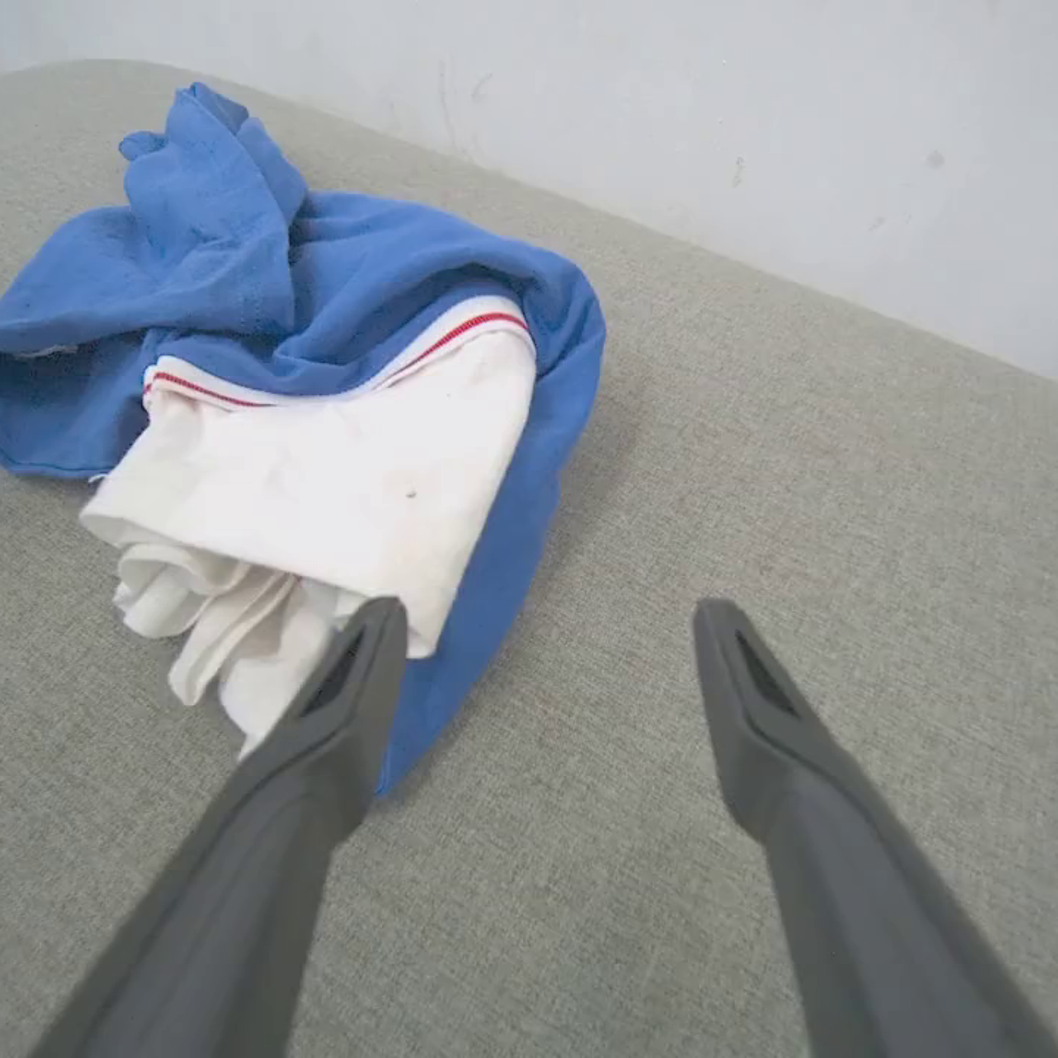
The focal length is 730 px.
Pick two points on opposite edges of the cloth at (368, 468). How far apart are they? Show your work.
Physical size: about 13.3 cm
Endpoints: (117, 602), (532, 382)
Apparent size = sqrt((532 - 117)^2 + (602 - 382)^2) = 470 px
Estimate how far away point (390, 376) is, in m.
0.23
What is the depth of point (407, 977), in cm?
16.8
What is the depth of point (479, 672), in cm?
20.3
